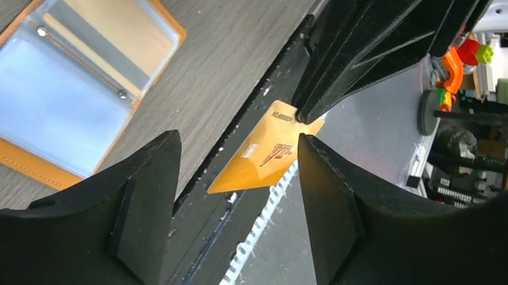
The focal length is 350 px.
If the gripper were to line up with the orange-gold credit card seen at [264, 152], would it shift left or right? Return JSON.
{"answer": "right"}
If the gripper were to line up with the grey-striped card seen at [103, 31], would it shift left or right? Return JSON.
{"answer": "left"}
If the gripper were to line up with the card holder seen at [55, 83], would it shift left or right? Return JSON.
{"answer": "left"}
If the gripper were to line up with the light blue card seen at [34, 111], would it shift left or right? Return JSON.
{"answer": "left"}
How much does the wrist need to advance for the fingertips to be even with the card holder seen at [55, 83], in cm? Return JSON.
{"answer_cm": 7.0}
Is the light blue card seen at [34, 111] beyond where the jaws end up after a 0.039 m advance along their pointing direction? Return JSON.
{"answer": true}
